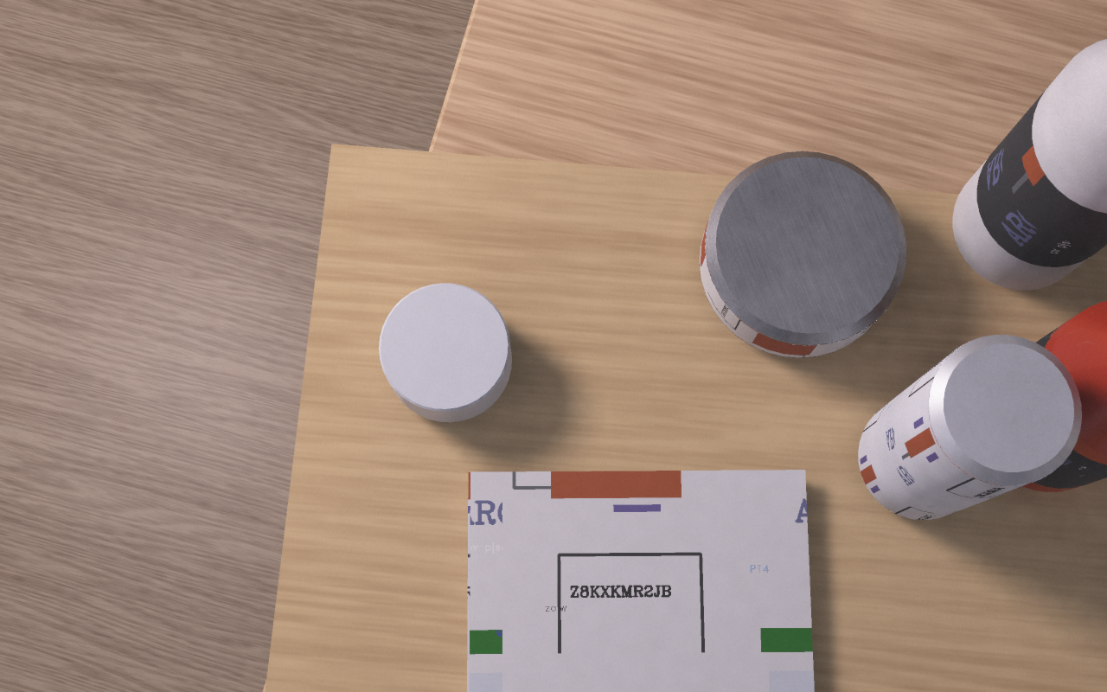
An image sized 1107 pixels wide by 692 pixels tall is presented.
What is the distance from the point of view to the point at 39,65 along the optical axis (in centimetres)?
149.8

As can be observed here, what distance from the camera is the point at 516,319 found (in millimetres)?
664

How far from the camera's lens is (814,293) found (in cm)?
63.0

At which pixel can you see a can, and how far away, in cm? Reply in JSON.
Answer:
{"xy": [971, 429], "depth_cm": 51.8}

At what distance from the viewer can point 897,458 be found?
1.901 ft

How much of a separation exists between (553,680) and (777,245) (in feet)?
0.67

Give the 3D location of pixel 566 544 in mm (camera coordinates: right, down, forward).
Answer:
(5, 83, 634)

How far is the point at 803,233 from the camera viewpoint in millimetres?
635

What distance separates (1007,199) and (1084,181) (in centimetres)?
6.1

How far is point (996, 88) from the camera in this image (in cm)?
68.7

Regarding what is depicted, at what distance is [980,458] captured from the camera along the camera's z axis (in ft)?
1.69

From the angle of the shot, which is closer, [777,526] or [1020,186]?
[1020,186]

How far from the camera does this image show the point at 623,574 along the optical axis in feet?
2.07

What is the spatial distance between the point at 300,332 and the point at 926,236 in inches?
34.32

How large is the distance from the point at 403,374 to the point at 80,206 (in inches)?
37.05

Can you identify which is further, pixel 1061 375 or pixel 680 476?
pixel 680 476

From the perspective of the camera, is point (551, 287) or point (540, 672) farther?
point (551, 287)

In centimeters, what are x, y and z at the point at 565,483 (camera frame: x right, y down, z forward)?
(0.5, 5.8, 63.9)
